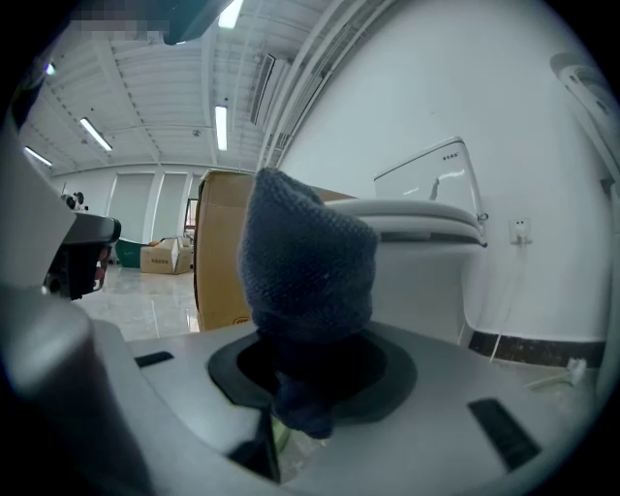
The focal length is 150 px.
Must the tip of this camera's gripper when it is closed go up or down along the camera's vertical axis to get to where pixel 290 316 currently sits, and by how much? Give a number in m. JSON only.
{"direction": "up", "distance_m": 0.019}

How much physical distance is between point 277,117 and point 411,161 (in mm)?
2436

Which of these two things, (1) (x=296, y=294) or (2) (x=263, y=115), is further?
(2) (x=263, y=115)

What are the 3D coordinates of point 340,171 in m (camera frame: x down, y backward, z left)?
(-0.578, -1.097, -0.213)

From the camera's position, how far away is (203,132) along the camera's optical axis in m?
2.101

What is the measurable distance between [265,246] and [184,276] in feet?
8.977

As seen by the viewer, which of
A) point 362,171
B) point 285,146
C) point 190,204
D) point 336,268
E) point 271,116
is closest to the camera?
point 336,268

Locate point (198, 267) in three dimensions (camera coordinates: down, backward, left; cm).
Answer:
(6.9, -35.3, 33.3)

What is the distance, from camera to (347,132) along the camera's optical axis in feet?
3.304

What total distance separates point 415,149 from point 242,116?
297.2 centimetres

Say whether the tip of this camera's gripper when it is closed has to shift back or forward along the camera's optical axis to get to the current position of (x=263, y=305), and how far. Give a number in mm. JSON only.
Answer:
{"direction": "back", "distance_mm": 41}

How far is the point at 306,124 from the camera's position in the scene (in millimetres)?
1792

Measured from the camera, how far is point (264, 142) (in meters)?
2.387

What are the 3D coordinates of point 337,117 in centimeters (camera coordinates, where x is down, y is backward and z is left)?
(-119.9, -112.6, -22.4)

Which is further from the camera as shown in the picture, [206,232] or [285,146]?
[285,146]

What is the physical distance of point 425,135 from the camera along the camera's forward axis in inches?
19.14

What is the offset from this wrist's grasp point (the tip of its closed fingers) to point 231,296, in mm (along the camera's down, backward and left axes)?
(104, -279, 238)

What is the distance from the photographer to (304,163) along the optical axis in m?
1.783

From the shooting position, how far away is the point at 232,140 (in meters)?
2.568

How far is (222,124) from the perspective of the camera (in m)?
1.813

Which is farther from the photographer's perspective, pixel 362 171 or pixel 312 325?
pixel 362 171

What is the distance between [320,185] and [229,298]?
1.289 m

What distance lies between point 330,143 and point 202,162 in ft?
12.464

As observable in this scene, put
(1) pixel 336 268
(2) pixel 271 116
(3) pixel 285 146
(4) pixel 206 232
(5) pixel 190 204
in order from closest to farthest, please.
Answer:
(1) pixel 336 268, (4) pixel 206 232, (2) pixel 271 116, (3) pixel 285 146, (5) pixel 190 204

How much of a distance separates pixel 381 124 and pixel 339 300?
1083mm

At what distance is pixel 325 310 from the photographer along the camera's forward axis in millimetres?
64

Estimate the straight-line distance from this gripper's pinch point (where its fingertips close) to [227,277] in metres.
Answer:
0.377
